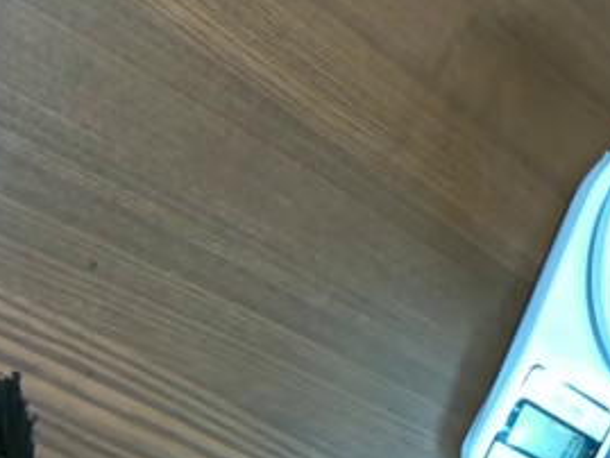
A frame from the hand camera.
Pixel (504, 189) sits 0.373m from the camera.
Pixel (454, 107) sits 0.359m from the camera.
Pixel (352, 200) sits 0.337m from the camera.
